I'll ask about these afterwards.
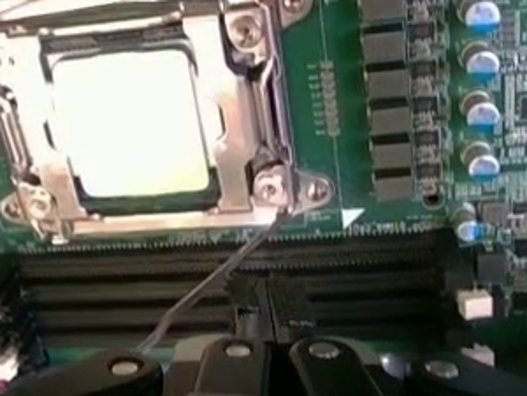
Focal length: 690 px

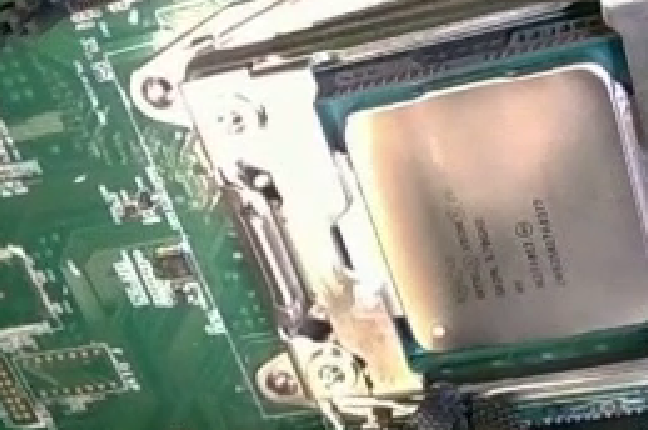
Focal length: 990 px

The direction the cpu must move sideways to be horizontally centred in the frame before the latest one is right.
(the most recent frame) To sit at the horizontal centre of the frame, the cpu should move left.
